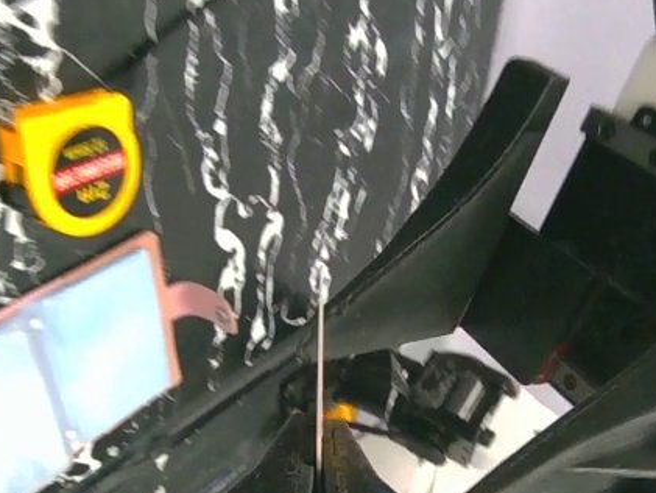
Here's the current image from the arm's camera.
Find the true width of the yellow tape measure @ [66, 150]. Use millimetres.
58 millimetres.
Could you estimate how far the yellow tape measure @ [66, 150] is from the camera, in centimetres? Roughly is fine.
27 centimetres.
